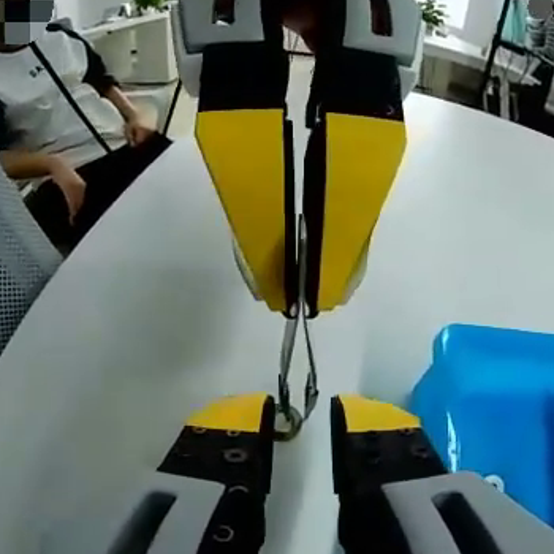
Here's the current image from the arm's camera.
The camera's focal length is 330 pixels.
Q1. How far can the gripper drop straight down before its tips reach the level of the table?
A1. 0.032 m

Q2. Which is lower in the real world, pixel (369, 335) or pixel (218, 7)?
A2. pixel (369, 335)

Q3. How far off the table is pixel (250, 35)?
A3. 0.150 m

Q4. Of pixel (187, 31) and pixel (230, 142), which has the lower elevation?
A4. pixel (230, 142)

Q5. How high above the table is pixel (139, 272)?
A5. 0.000 m

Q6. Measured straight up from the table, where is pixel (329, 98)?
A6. 0.136 m

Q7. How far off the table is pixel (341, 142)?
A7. 0.128 m

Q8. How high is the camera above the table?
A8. 0.162 m

